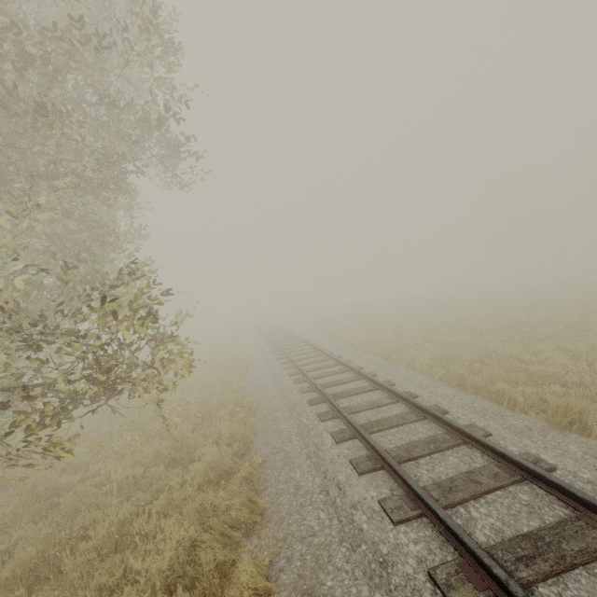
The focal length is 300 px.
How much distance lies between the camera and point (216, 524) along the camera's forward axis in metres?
4.40

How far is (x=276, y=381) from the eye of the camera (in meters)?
11.0

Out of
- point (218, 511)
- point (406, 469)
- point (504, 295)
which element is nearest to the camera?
point (406, 469)

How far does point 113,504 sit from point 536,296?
28191 mm

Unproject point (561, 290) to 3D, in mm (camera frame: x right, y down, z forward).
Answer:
(19944, -602, 22672)

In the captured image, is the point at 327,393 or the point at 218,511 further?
the point at 327,393

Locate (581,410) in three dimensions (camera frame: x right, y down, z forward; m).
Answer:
(4.98, 1.98, 5.25)

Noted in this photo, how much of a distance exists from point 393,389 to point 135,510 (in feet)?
19.6

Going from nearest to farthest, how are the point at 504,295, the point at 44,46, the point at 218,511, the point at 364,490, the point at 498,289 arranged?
the point at 364,490 → the point at 218,511 → the point at 44,46 → the point at 504,295 → the point at 498,289

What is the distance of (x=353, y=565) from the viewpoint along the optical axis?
339cm

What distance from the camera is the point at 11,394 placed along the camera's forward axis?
13.5ft

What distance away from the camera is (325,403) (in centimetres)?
792

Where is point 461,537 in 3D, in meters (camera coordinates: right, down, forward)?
(1.69, 2.48, 3.09)

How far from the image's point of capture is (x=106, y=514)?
17.3ft

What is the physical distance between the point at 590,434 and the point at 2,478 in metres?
9.76

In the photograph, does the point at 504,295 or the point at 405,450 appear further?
the point at 504,295

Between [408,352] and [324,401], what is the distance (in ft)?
21.2

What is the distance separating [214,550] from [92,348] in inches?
131

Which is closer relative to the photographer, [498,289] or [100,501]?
[100,501]

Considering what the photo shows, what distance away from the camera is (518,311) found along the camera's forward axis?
1817 centimetres
